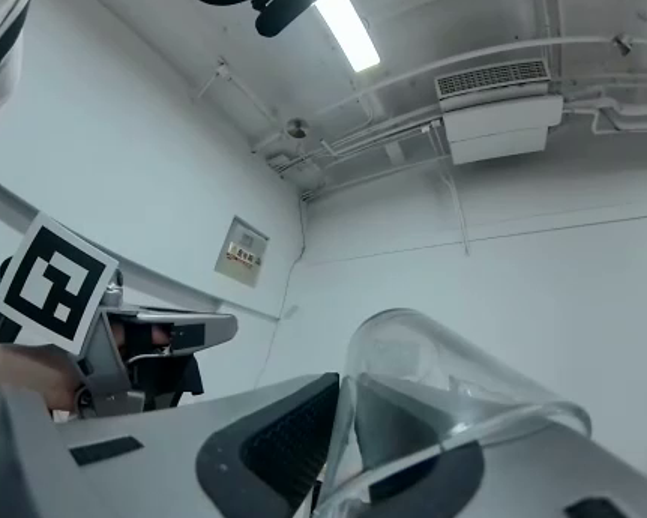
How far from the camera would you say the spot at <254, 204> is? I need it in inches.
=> Approximately 89.7 inches
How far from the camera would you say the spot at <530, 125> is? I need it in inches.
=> Approximately 48.2 inches
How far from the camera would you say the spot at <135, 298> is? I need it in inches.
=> Approximately 53.7 inches
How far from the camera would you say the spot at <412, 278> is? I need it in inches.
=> Approximately 71.3 inches
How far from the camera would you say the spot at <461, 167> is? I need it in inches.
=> Approximately 77.1 inches
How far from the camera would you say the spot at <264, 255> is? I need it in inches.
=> Approximately 91.2 inches
